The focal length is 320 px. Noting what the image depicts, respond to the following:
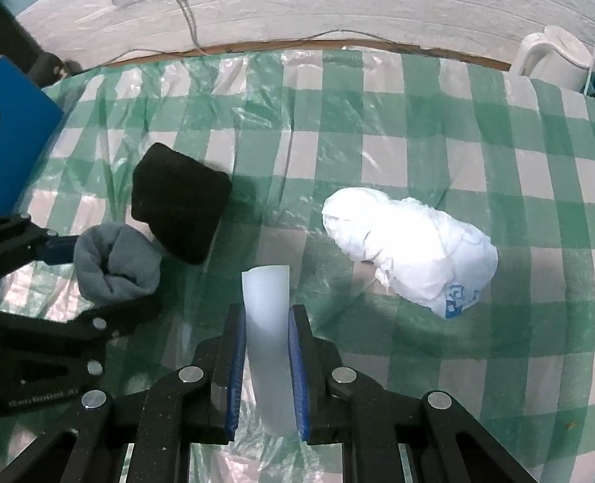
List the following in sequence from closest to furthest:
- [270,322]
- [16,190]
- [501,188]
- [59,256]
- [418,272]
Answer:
1. [270,322]
2. [418,272]
3. [59,256]
4. [501,188]
5. [16,190]

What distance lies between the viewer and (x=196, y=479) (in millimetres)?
138

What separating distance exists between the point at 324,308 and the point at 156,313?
0.100 metres

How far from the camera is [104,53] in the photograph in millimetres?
815

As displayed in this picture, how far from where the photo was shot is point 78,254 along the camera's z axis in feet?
0.474

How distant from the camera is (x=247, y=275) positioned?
119 millimetres

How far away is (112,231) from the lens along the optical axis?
161mm

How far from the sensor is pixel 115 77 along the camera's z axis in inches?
9.57

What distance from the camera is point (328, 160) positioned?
0.655ft

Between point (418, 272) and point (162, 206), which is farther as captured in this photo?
point (162, 206)

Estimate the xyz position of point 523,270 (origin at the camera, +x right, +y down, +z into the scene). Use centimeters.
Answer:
(14.1, 1.9, 15.9)

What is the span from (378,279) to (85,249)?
165 millimetres

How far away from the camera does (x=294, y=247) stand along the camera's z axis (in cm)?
18.9

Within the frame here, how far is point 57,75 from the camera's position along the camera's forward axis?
0.784 m

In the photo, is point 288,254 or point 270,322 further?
point 288,254

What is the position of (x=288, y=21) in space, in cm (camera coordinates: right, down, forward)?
(-0.8, -55.8, 66.2)

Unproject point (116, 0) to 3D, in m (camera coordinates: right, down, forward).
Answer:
(-0.497, -0.698, 0.595)

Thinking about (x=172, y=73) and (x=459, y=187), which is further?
(x=172, y=73)

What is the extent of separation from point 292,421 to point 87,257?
135 mm

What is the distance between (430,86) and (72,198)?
0.292m

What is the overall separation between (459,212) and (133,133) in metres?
0.252

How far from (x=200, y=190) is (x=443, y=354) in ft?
0.537

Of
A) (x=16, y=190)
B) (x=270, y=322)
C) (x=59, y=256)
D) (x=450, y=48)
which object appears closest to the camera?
(x=270, y=322)
